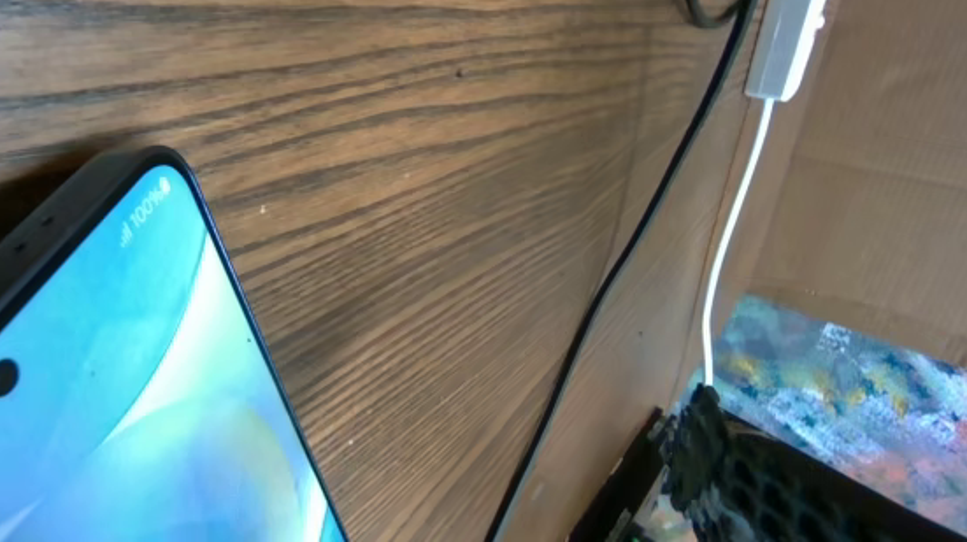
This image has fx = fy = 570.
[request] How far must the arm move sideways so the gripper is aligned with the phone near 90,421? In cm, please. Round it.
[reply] 4 cm left
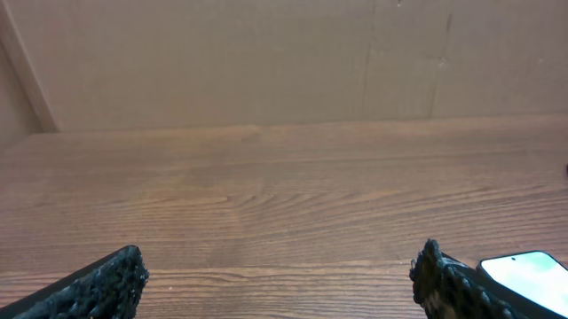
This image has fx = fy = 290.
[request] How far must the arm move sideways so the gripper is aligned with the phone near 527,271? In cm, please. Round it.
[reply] 23 cm right
